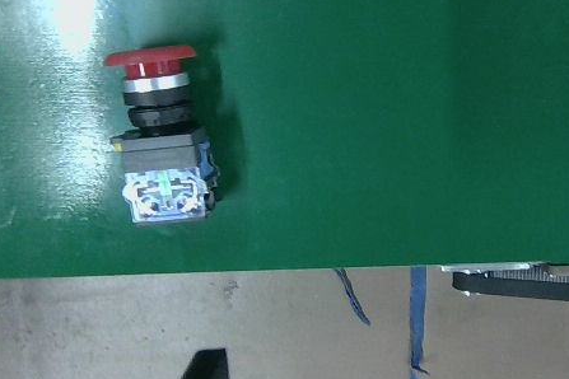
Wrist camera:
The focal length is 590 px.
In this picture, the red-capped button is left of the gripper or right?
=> left
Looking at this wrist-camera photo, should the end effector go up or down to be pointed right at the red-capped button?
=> up
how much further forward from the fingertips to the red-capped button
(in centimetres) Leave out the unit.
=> 11.7
